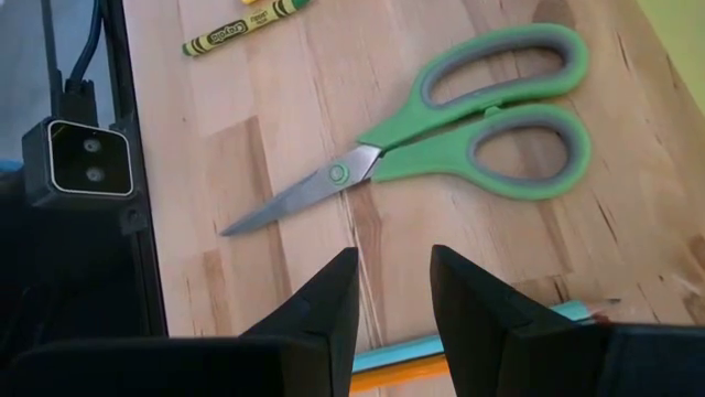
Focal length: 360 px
the green-handled scissors seen at (464, 116) horizontal side vs hand = right
gripper advance needed to reach the green-handled scissors seen at (464, 116) (meters) = 0.067
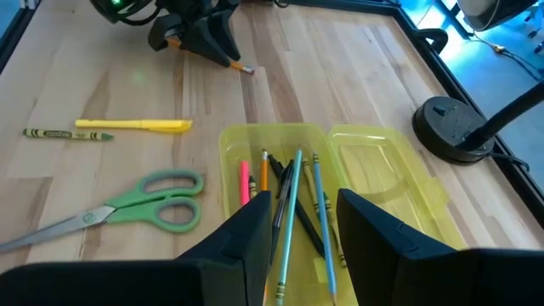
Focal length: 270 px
the green-yellow crayon seen at (69, 134) horizontal side vs hand = left
gripper advance needed to reach the green-yellow crayon seen at (69, 134) (meters) = 0.213
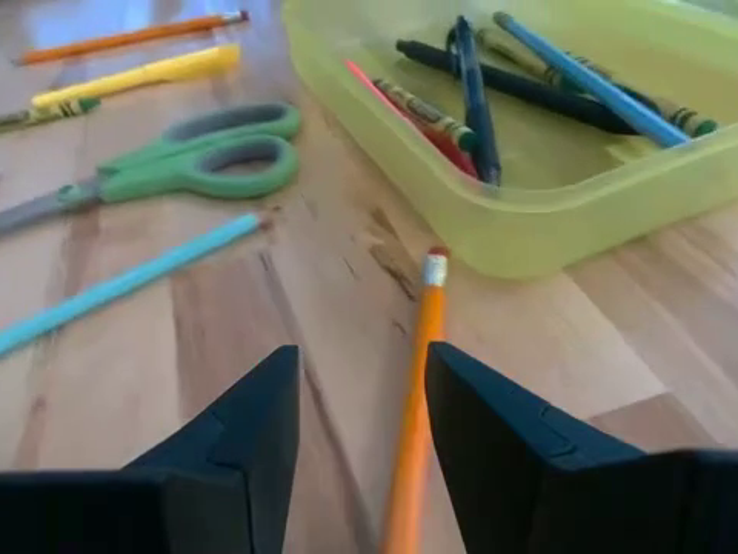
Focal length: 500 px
the light blue pencil seen at (28, 327) horizontal side vs hand = left
gripper advance needed to reach the green-handled scissors seen at (132, 174) (meters) = 0.148
